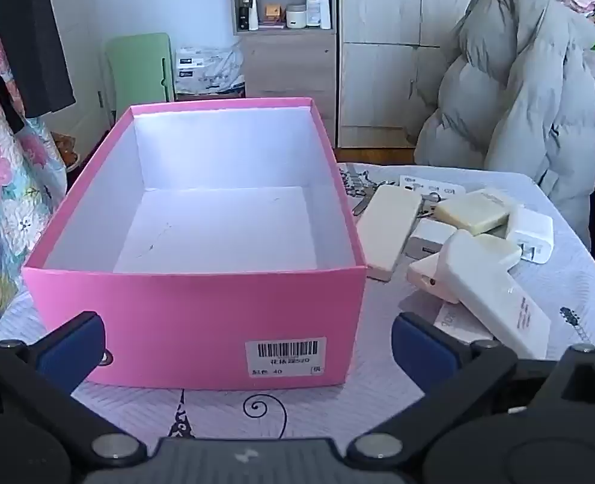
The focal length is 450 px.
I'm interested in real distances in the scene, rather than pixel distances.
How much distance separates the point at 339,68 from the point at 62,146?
4.278ft

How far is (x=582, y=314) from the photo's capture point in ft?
1.142

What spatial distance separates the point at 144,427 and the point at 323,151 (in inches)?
10.18

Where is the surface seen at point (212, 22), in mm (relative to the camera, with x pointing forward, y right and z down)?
(2157, -430, -1164)

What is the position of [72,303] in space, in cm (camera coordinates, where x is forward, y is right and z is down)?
(24.2, -13.3, 3.9)

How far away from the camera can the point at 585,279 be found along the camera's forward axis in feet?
1.271

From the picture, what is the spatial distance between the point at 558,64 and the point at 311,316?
2.765ft

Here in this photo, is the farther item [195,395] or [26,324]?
[26,324]

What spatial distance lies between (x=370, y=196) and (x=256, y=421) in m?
0.306

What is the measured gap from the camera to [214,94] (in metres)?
2.224

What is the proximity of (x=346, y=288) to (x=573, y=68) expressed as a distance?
2.829ft

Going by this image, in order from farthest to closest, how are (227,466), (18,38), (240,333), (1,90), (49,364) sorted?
(1,90)
(18,38)
(240,333)
(49,364)
(227,466)

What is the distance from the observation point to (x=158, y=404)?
28.1cm

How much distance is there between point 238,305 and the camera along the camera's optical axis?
0.247 m

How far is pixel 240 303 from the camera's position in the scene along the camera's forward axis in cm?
24.6

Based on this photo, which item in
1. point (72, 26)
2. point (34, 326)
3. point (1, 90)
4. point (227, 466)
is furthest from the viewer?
point (72, 26)

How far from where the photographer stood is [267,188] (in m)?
0.520

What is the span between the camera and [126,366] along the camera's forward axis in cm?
27.6

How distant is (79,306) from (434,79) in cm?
136.7

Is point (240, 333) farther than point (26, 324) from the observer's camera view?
No

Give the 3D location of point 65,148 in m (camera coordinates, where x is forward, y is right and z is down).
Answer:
(1.661, -0.958, -0.382)

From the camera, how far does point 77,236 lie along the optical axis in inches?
12.26

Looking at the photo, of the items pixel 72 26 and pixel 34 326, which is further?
pixel 72 26
